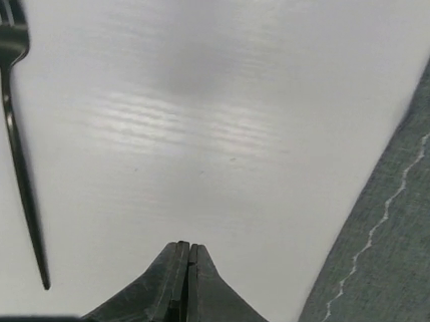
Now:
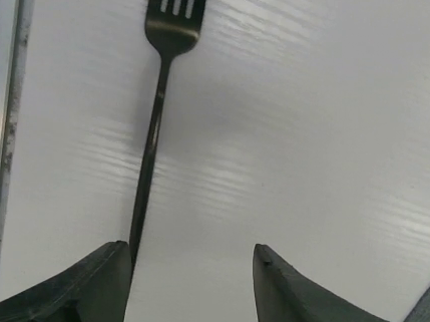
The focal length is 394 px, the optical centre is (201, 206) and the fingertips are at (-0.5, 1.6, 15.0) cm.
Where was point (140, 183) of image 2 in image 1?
[19, 182]
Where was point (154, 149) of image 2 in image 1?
[18, 147]
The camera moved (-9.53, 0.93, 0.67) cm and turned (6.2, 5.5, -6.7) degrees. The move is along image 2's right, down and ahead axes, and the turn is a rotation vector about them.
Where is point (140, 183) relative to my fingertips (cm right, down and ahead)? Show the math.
In image 1: (19, 182)
Lens distortion: small
Corrected for the turn = (19, 182) rotated by (-6.2, -5.5, 6.7) degrees = (-27, 200)
Disparity in x = -27 - 140 = -167 px
Pixels from centre = -27 - 201 = -228 px
Depth = (focal length * move right - pixels from centre * move ahead) / disparity = (394 * (-9.53) - (-228) * 0.67) / (-167) = (-3754.82 - (-152.76)) / (-167) = -3602.06 / (-167) = 21.6 cm
Right of the camera = (x - centre x) * depth / focal length = (140 - 201) * 21.6 / 394 = -3.3 cm
Down from the camera = (y - centre y) * depth / focal length = (183 - 206) * 21.6 / 394 = -1.3 cm
From the fingertips = (right, down, depth) - fingertips = (-3.3, -1.3, 21.6) - (-0.5, 1.6, 15.0) = (-2.8, -2.9, 6.6) cm
Between the fingers? no
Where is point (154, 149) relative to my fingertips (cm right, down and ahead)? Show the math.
In image 1: (18, 147)
Lens distortion: small
Corrected for the turn = (18, 147) rotated by (-6.2, -5.5, 6.7) degrees = (-21, 164)
Disparity in x = -21 - 154 = -175 px
Pixels from centre = -21 - 201 = -222 px
Depth = (focal length * move right - pixels from centre * move ahead) / disparity = (394 * (-9.53) - (-222) * 0.67) / (-175) = (-3754.82 - (-148.74)) / (-175) = -3606.08 / (-175) = 20.6 cm
Right of the camera = (x - centre x) * depth / focal length = (154 - 201) * 20.6 / 394 = -2.5 cm
Down from the camera = (y - centre y) * depth / focal length = (149 - 206) * 20.6 / 394 = -3.0 cm
From the fingertips = (right, down, depth) - fingertips = (-2.5, -3.0, 20.6) - (-0.5, 1.6, 15.0) = (-2.0, -4.6, 5.6) cm
Between the fingers? no
